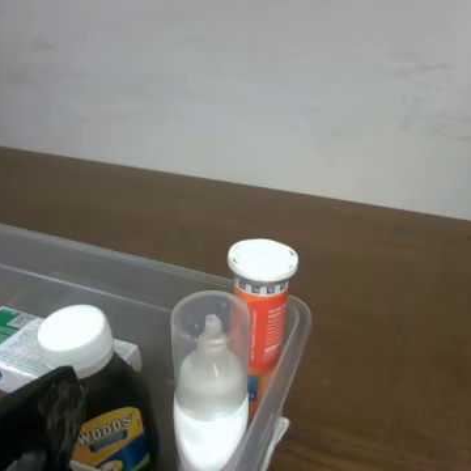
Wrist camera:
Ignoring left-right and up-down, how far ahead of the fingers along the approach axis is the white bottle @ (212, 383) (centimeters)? 5
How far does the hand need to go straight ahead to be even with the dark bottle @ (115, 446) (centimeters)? 8
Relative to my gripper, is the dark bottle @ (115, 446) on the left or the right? left
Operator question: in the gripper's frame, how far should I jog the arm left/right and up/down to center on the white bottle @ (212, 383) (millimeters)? 29 to the left / 51 down
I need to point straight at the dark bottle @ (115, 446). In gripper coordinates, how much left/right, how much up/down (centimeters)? 9 to the left / 11 down
